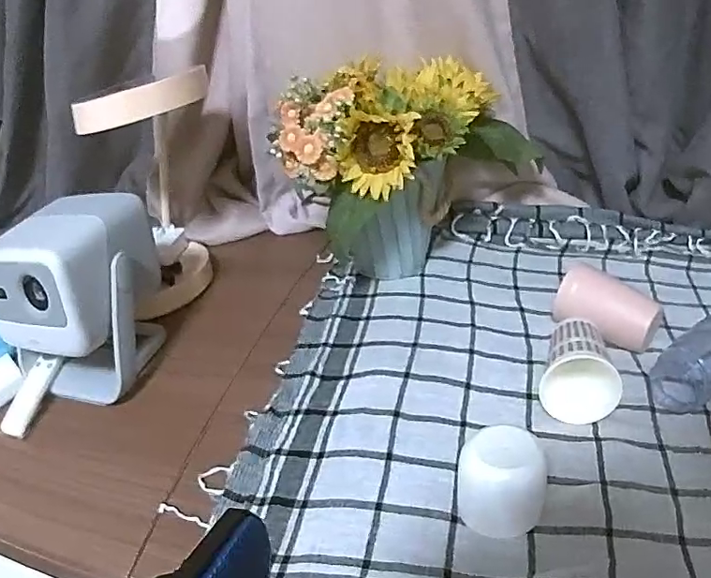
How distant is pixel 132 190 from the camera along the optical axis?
36.61 inches

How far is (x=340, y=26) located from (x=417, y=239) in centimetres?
30.0

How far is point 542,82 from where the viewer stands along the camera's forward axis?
0.738 meters

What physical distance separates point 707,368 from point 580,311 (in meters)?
0.150

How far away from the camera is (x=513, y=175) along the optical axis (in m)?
0.790

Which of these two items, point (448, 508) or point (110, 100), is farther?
point (110, 100)

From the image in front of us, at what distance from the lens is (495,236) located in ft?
2.588

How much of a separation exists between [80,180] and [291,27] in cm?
44.8

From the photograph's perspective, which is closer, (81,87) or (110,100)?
(110,100)

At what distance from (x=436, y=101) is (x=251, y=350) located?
1.082 feet

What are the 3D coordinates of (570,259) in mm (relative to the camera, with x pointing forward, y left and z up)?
(739, -287, 44)

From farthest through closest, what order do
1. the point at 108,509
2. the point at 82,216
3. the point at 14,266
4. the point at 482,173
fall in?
the point at 482,173 → the point at 82,216 → the point at 14,266 → the point at 108,509

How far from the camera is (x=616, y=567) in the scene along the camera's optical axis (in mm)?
335

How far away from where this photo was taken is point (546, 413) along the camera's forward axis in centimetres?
48.4

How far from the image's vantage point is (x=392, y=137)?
56.2cm

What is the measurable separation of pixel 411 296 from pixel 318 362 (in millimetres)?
157

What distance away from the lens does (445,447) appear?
46.3 centimetres

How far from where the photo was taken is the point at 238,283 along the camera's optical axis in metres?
0.765

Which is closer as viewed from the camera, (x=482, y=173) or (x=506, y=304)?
(x=506, y=304)

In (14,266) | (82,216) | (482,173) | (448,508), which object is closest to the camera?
(448,508)

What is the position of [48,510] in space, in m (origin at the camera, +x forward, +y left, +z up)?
(0.444, 0.292, -0.183)

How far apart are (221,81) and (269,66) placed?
0.128m

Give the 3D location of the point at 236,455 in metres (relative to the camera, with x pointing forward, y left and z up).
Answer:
(0.486, 0.109, -0.141)
